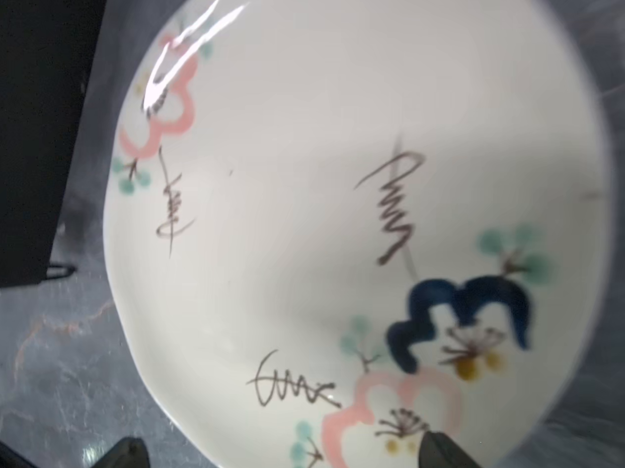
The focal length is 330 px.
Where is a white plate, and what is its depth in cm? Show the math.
Position in the image: (328, 71)
Edge pixels: (104, 238), (610, 238)
Size in pixels = 610 − 104 = 506 px
True size ≈ 19.9 cm
Depth = focal length × true size ÷ size in pixels = 330 × 19.9 ÷ 506 = 13.0 cm
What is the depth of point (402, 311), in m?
0.120
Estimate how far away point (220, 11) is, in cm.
13.7
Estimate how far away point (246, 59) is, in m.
0.142
